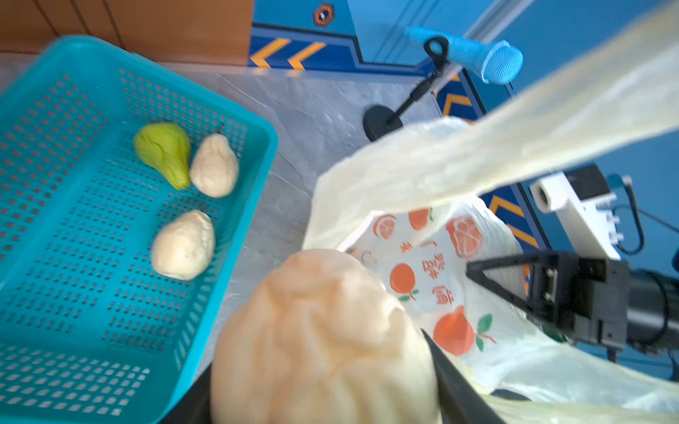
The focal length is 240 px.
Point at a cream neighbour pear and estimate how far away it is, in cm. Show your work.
Position in the image: (215, 166)
Edge pixels: (205, 194), (227, 139)
Span in pixels = √((227 − 205)² + (194 − 139)²) = 59 px
Actual span ≈ 8.3 cm
Depth = focal length × actual span ÷ span in pixels = 240 × 8.3 ÷ 59 = 33.8 cm
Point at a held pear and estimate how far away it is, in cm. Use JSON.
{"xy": [319, 312], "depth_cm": 6.9}
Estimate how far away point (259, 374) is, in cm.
6.1
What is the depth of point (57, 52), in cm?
26.0
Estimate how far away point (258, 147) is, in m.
0.371
